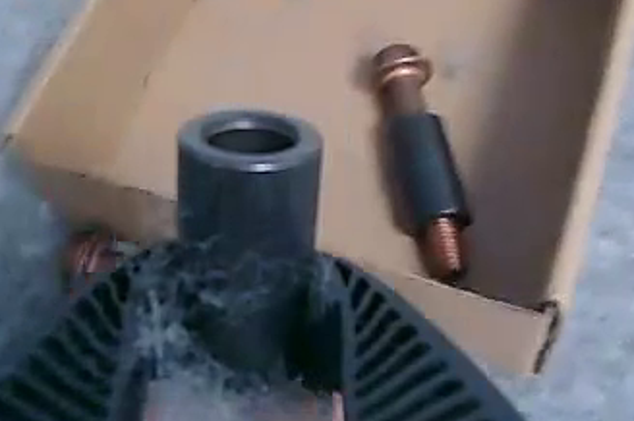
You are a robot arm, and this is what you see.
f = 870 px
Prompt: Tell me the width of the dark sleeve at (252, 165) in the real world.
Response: about 0.7 inches

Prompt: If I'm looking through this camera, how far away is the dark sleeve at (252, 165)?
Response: about 4.0 inches

